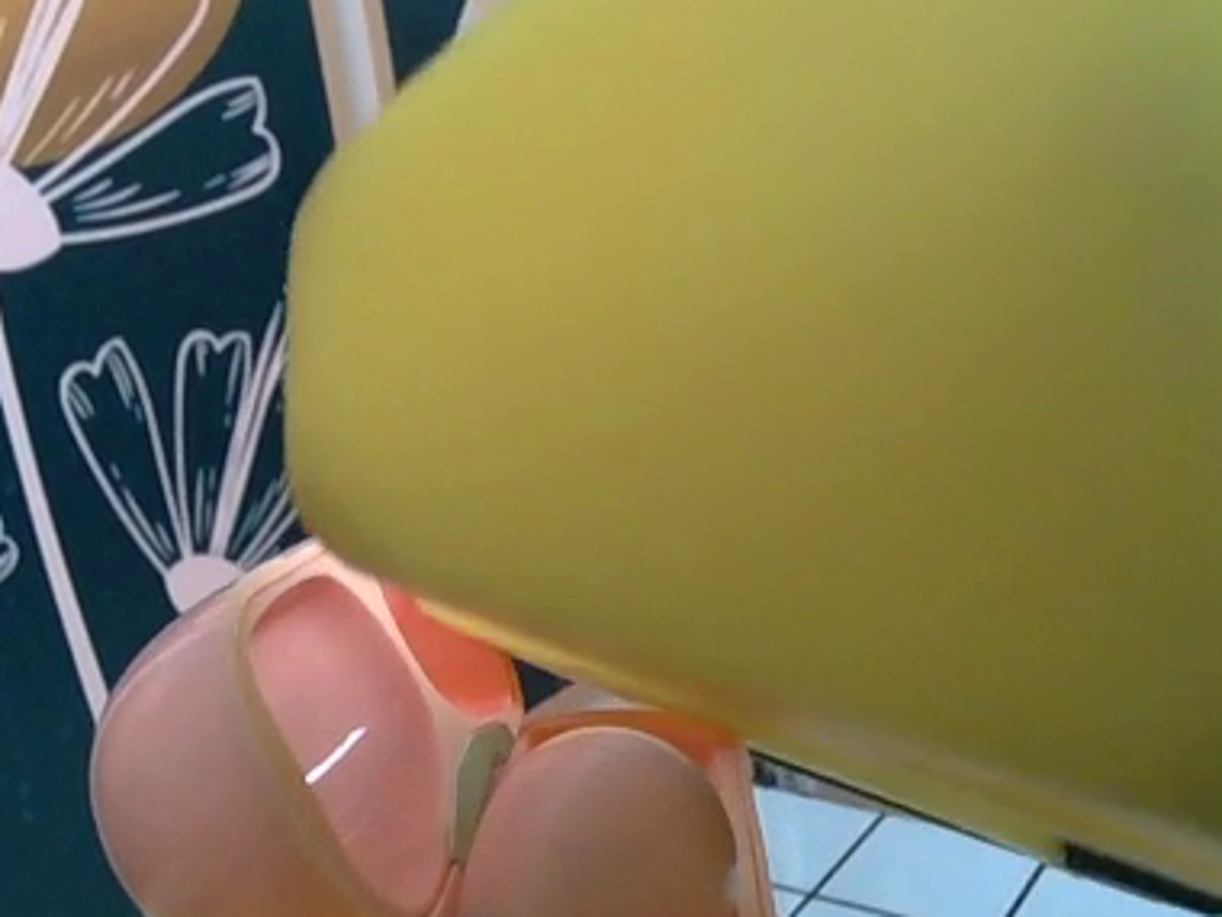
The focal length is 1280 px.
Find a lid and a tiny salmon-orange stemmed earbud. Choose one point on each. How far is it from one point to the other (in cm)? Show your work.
Lid: pixel (220, 744), depth ~ 5.9 cm
Tiny salmon-orange stemmed earbud: pixel (599, 870), depth ~ 6.8 cm
Difference in the image plane ~ 2.0 cm
Depth difference = 6.8 - 5.9 = 0.9 cm
Total distance = sqrt(difference in the image plane**2 + depth difference**2) = sqrt(2.0**2 + 0.9**2) = 2.2 cm
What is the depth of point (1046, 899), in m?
0.65
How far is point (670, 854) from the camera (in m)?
0.07
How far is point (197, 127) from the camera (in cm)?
51.1
